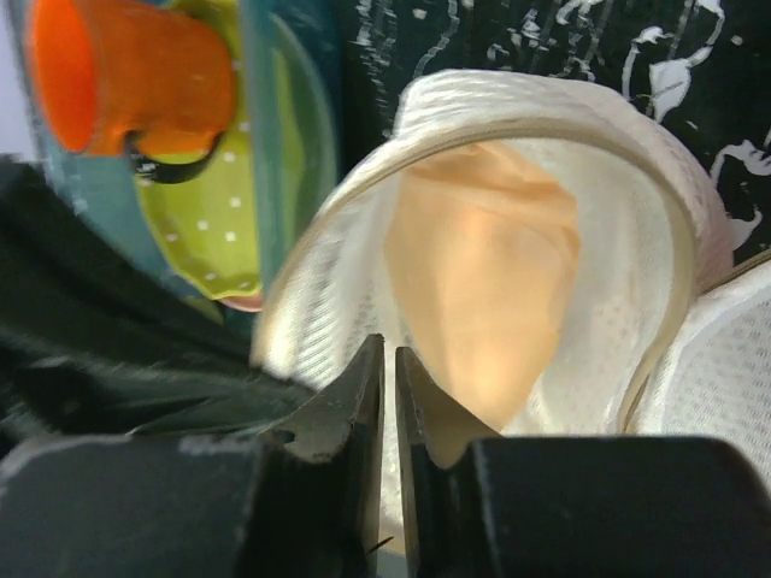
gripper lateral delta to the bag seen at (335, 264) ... left by 0.6 in
